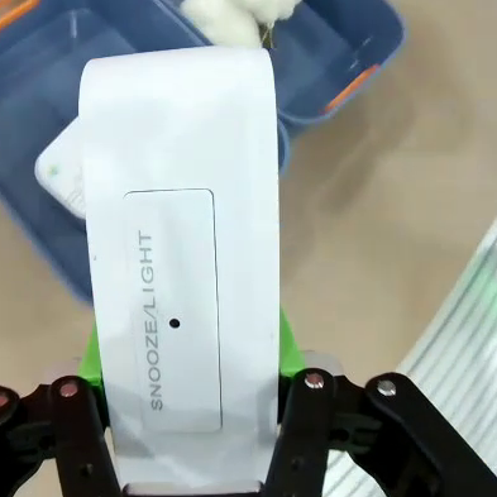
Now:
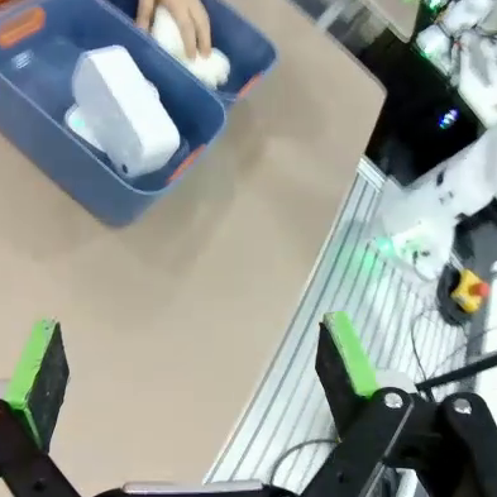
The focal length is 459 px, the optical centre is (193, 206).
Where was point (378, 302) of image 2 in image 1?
[496, 358]
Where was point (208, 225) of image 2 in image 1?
hidden
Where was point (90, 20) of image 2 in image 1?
out of view
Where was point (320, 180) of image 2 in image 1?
[447, 223]
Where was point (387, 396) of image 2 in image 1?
on the gripper
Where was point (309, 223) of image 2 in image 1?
[413, 293]
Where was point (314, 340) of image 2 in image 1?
hidden
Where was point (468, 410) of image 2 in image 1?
on the gripper
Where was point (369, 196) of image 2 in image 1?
out of view
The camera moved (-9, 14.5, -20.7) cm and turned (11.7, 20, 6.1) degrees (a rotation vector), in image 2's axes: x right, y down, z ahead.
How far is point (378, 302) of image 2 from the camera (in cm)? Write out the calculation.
Same point in image 1: (496, 358)
Lens distortion: too large to triangulate
Depth ~ 89.1 cm
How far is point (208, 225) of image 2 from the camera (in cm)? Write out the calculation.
Same point in image 1: hidden, so can't triangulate
Depth ~ 59.1 cm
